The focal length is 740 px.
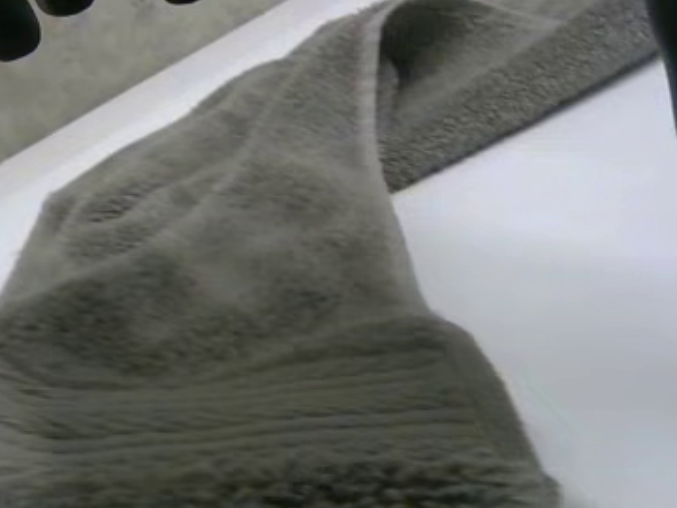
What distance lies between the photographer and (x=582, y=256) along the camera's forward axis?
0.733 ft

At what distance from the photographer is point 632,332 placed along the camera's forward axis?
18.9cm

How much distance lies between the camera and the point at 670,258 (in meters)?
0.207

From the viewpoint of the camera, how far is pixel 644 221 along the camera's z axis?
0.742ft

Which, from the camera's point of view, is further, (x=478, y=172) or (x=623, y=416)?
(x=478, y=172)

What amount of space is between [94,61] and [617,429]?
2.320 ft

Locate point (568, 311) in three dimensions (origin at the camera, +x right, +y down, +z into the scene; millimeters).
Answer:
(62, 16, 205)

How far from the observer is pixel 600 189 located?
24.9cm

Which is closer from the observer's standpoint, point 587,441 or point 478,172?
point 587,441

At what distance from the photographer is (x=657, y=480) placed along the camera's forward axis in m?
0.152

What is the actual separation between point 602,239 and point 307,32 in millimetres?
502

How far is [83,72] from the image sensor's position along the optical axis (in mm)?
747

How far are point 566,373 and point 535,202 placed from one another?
0.089 metres

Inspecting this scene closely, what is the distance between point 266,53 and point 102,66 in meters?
0.204

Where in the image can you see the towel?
(239, 341)

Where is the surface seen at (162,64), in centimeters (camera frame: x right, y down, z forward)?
(-19.4, -20.9, 79.8)

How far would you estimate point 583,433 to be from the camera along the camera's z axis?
16.9 centimetres
